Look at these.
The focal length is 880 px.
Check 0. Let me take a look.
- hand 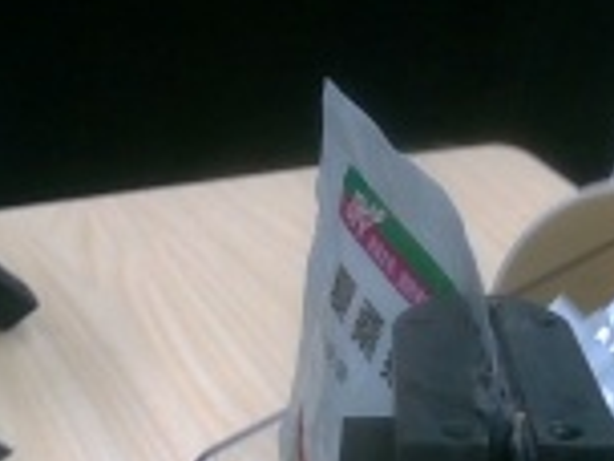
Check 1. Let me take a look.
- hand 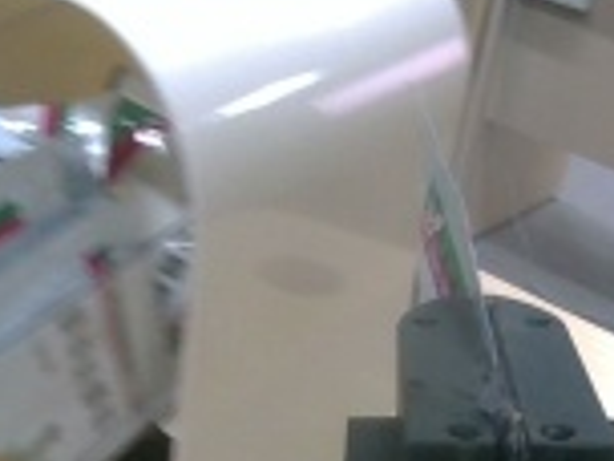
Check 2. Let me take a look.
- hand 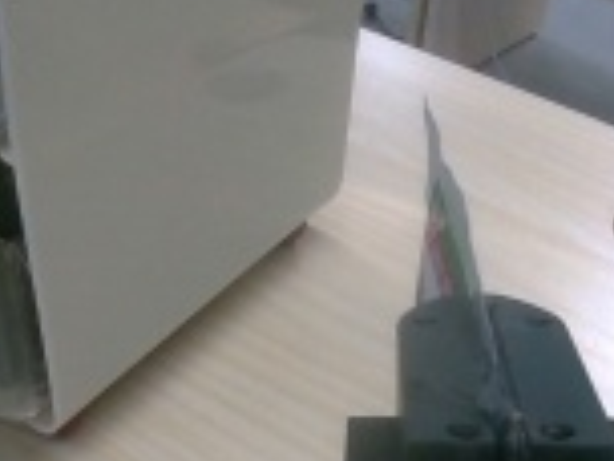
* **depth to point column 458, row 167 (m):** 0.411
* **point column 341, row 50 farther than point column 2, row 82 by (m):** 0.125
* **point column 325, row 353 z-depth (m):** 0.301
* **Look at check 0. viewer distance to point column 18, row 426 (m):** 0.366
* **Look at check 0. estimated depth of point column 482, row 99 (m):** 1.194
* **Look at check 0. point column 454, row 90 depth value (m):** 1.160
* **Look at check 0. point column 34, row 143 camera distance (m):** 0.913
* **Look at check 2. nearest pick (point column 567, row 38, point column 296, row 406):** point column 296, row 406
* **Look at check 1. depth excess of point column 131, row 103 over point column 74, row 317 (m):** 0.086
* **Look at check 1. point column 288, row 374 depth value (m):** 0.280
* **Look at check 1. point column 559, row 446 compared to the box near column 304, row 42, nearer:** point column 559, row 446
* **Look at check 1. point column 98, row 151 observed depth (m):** 0.261
